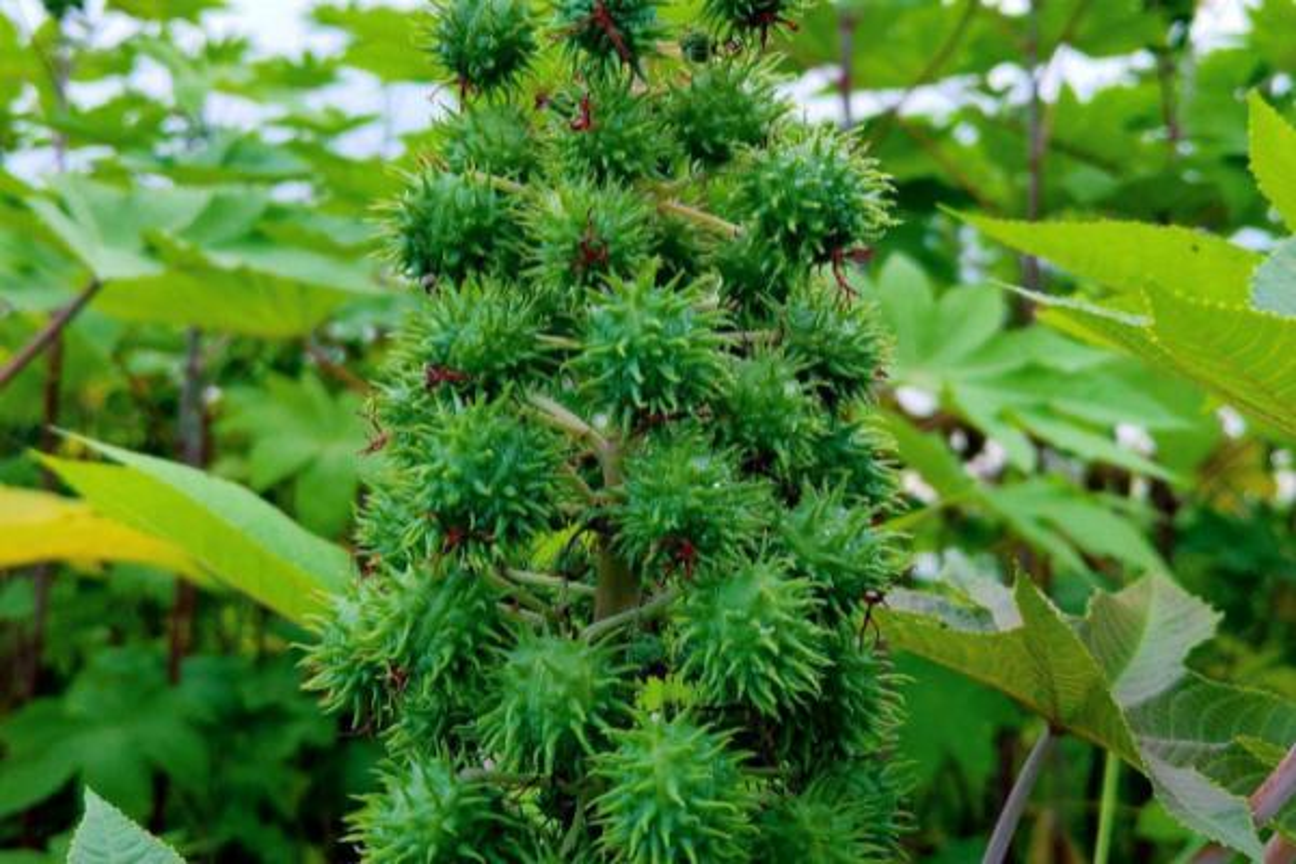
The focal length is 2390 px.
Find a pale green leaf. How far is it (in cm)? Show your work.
Pixel: (214, 528)
Edge pixels: (46, 456), (338, 588)
Apparent span = √((338 - 46)² + (588 - 456)²) = 320 px
Physical span ≈ 6.9 cm
Depth = focal length · physical span / apparent span = 2390 · 6.9 / 320 = 51.5 cm
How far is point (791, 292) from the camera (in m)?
0.400
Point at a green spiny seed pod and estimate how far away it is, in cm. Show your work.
Pixel: (752, 638)
Edge pixels: (711, 573), (793, 705)
Apparent span = √((793 - 711)² + (705 - 573)²) = 155 px
Physical span ≈ 2.4 cm
Depth = focal length · physical span / apparent span = 2390 · 2.4 / 155 = 37.0 cm
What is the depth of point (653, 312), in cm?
37.5
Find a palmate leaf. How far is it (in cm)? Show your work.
Pixel: (193, 260)
Edge pixels: (33, 212), (370, 294)
Apparent span = √((370 - 33)² + (294 - 212)²) = 347 px
Physical span ≈ 12.3 cm
Depth = focal length · physical span / apparent span = 2390 · 12.3 / 347 = 84.7 cm
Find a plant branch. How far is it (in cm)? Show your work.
Pixel: (631, 616)
Edge pixels: (582, 638), (679, 595)
Apparent span = √((679 - 582)² + (638 - 595)²) = 106 px
Physical span ≈ 1.7 cm
Depth = focal length · physical span / apparent span = 2390 · 1.7 / 106 = 38.3 cm
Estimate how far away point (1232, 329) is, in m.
0.393
